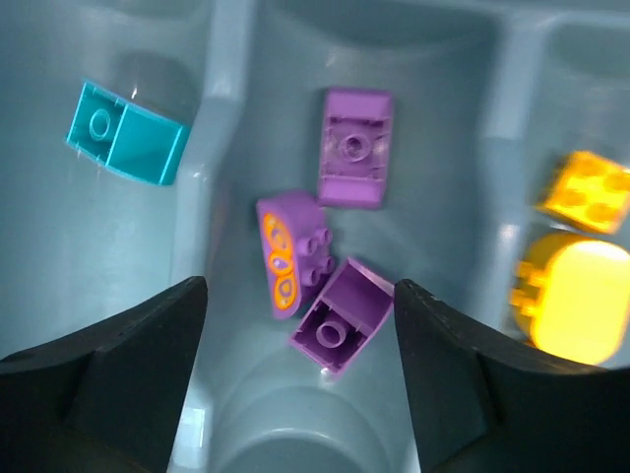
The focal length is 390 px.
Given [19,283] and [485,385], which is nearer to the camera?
[485,385]

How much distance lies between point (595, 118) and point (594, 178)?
35 millimetres

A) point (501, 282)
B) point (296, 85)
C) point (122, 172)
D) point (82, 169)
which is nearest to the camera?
point (501, 282)

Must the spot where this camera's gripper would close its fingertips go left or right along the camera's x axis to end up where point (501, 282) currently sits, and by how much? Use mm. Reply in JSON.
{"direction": "right", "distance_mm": 78}

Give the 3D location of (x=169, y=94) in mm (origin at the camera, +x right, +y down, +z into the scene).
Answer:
(-75, -79, 203)

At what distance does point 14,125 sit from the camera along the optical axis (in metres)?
0.201

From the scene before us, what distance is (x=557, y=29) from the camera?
15.3 cm

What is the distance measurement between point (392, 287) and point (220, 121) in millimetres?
111

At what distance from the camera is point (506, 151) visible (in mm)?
152

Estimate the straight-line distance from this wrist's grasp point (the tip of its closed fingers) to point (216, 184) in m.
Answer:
0.053

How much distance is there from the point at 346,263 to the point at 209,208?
0.251ft

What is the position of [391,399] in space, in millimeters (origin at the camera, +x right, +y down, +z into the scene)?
(45, 89, 217)

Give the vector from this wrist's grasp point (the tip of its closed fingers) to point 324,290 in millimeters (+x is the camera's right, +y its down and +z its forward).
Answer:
(12, 6, 40)

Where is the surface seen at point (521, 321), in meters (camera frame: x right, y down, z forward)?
(0.105, 0.040, 0.191)

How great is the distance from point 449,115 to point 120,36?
17.5 cm

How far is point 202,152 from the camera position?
0.152m

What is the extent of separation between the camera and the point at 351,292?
0.191 m

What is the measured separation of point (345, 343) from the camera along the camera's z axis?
0.638 ft

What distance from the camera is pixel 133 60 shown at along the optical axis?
20.4cm

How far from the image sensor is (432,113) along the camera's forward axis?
0.190m

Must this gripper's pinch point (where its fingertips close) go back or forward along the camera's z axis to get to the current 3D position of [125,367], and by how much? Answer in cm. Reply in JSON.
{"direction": "back", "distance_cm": 6.3}

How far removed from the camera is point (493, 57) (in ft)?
0.515

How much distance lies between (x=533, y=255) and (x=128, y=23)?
0.790 feet

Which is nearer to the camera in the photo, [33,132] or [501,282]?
[501,282]

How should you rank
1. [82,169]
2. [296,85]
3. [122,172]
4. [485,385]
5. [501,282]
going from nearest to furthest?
[485,385] < [501,282] < [122,172] < [296,85] < [82,169]

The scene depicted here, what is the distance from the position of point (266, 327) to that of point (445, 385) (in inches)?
5.68
